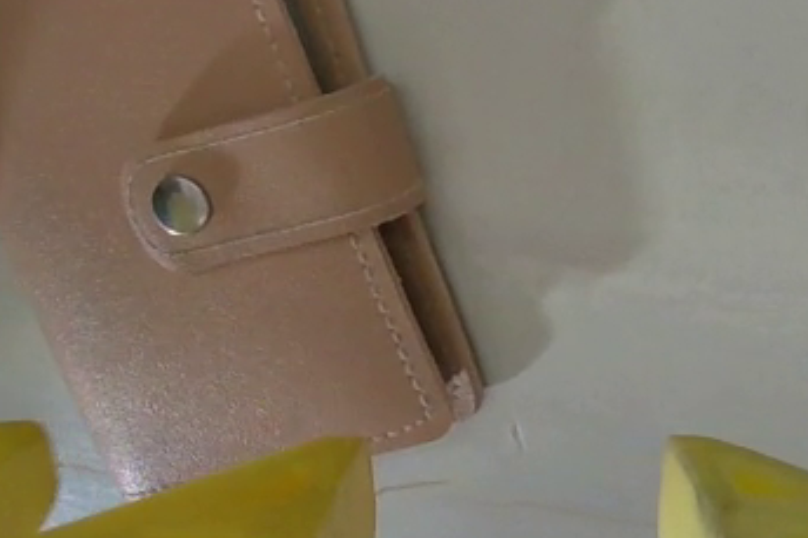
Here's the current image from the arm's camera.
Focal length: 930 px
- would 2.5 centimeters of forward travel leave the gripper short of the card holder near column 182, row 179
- Yes.
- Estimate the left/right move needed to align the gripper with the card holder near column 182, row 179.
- 5.3 centimeters to the left.
